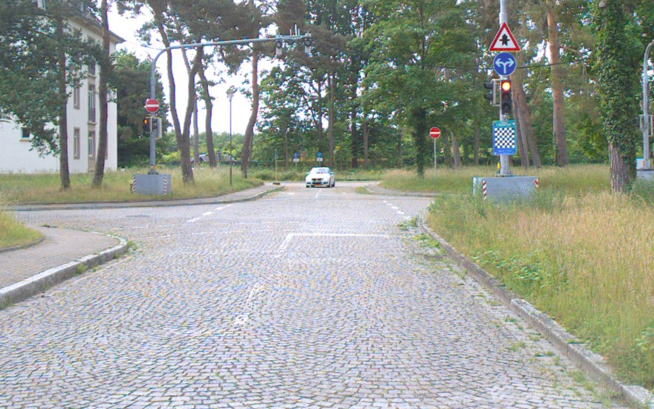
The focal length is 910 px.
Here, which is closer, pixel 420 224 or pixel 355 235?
pixel 355 235

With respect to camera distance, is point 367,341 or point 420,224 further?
point 420,224

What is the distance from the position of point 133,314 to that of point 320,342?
2.66m

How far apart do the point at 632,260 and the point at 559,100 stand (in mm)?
39626

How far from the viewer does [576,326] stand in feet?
27.8

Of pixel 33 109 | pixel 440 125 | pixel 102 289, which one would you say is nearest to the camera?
pixel 102 289

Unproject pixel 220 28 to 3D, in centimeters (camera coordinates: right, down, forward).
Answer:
(-524, -828, 4495)

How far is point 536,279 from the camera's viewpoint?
10834 millimetres

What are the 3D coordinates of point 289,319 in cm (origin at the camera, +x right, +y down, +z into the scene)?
(-37, 109, 919)

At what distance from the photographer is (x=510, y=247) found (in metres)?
13.8

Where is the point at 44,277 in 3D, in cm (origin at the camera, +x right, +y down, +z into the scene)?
(-385, 94, 1269)

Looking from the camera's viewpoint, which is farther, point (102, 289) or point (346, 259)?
point (346, 259)

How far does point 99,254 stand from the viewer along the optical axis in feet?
51.5

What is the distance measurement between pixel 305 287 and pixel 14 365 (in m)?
4.60

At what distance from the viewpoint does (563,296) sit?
9.25 meters

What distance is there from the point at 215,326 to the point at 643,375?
402 centimetres

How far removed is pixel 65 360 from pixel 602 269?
5101 mm

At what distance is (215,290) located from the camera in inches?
447

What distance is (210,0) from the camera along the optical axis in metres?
43.9

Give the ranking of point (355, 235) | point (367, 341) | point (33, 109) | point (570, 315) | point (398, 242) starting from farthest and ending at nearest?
point (33, 109)
point (355, 235)
point (398, 242)
point (570, 315)
point (367, 341)

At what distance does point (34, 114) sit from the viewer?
34.5 meters

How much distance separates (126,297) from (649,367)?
6.43 meters

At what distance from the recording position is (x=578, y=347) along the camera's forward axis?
7.86 meters
